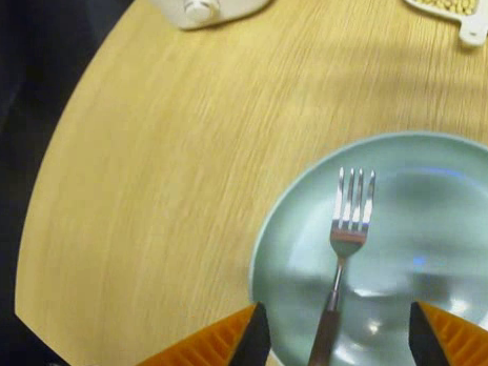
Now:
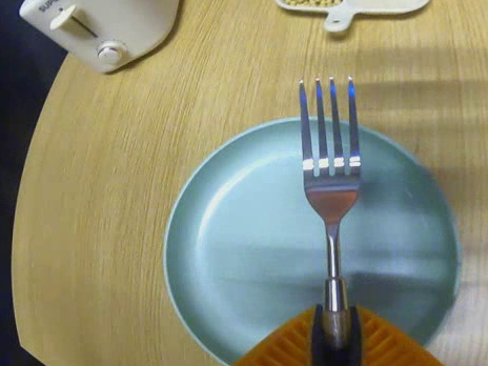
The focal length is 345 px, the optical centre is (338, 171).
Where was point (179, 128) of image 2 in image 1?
[275, 110]
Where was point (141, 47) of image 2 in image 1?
[235, 10]
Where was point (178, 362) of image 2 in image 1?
hidden
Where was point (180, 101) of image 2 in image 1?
[278, 79]
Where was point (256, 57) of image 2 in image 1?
[374, 48]
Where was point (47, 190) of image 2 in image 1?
[88, 150]
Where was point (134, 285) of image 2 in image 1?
[187, 278]
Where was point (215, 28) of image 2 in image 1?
[325, 7]
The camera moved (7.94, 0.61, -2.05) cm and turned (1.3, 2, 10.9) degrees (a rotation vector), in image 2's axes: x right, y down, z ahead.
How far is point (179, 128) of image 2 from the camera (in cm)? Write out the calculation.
Match in image 1: (275, 110)
Lens distortion: too large to triangulate
Depth by eye ≈ 30.5 cm
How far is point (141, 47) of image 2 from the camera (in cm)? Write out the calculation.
Match in image 1: (235, 10)
Lens distortion: too large to triangulate
Depth by eye ≈ 32.7 cm
